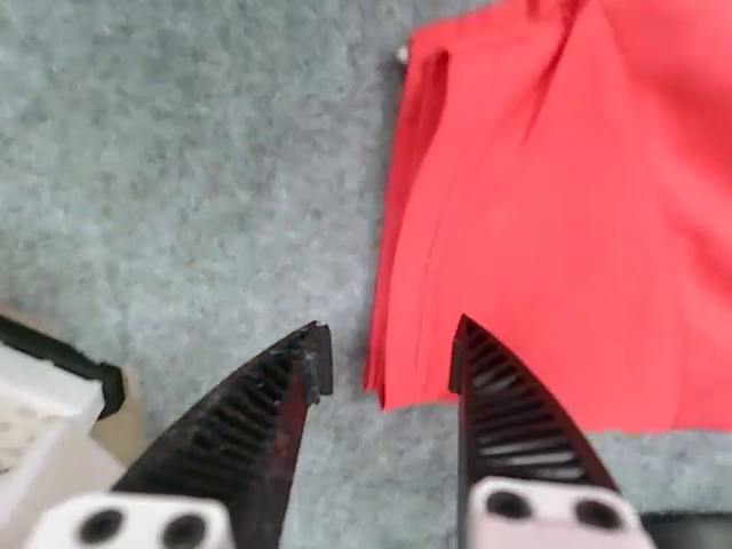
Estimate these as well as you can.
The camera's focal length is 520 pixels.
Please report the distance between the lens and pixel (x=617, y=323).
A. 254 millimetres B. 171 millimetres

B

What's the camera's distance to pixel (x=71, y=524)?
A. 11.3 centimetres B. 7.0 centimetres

B

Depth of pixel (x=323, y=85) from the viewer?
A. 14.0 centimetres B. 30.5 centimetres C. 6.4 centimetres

A

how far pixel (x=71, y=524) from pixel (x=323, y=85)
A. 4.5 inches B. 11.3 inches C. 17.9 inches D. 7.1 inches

A

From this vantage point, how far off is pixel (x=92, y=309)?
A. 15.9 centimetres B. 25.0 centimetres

A

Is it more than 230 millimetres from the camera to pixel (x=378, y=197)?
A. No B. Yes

A

